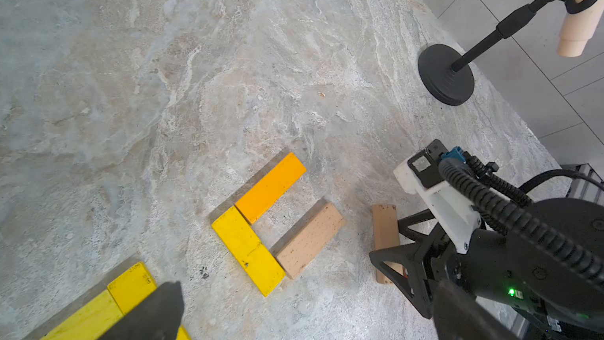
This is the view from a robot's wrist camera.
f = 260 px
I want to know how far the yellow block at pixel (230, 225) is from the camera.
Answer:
0.278 m
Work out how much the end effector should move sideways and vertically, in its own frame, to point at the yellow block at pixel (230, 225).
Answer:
left by 0.081 m / down by 0.113 m
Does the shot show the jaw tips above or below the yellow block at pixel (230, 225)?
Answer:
below
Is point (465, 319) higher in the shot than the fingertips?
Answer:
no
